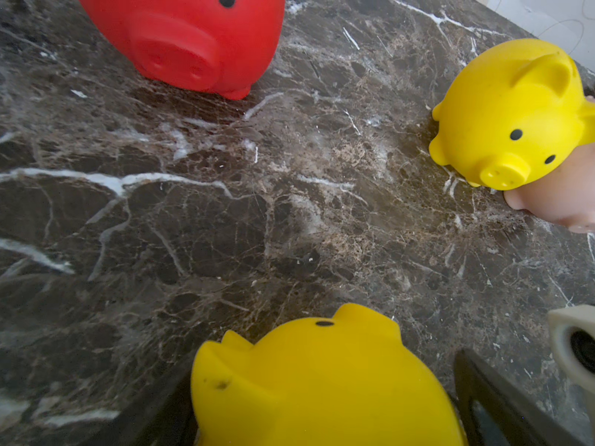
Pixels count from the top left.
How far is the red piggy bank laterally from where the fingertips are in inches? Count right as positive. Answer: -2
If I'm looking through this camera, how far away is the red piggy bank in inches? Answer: 5
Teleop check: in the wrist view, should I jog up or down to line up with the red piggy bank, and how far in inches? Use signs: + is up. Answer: 4
